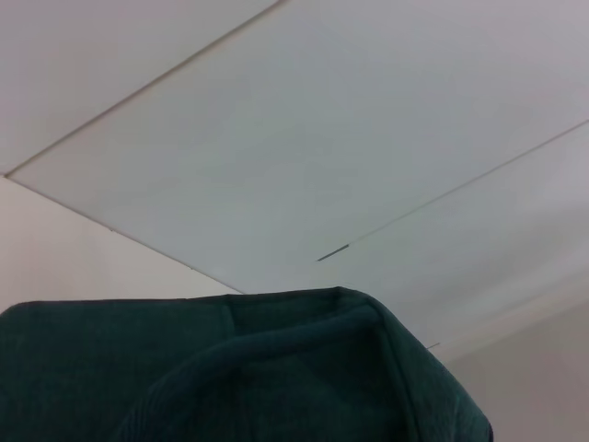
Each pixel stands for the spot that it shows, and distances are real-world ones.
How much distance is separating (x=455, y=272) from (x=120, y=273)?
1.957 feet

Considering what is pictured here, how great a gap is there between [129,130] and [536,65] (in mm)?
344

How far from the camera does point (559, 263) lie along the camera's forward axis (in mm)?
1065

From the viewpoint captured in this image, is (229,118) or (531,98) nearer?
(229,118)

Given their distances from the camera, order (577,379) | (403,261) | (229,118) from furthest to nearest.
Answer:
(577,379) → (403,261) → (229,118)

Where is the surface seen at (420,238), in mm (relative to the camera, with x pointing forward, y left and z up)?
(736, -172, -19)

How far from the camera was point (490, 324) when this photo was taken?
134.8cm

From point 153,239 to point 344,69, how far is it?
0.24m

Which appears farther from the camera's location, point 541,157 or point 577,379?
point 577,379

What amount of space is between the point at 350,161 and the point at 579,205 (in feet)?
1.57

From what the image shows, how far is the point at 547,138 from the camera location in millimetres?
612

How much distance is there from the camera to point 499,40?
17.36 inches

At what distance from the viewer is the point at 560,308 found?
1488mm

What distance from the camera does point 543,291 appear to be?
122.6 centimetres

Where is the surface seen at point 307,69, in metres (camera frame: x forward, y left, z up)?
(0.399, -0.014, 0.110)

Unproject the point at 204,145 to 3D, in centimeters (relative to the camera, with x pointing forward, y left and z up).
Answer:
(43.3, 6.5, 6.1)

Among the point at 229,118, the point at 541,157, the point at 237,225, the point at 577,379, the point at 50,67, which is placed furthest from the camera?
the point at 577,379

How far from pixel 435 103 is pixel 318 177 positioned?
0.12 metres

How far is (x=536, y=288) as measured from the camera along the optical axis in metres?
1.18

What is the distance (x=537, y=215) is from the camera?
801 mm

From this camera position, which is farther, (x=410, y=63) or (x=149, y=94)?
(x=410, y=63)

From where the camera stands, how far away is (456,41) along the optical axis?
426mm

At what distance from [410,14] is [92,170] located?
253mm
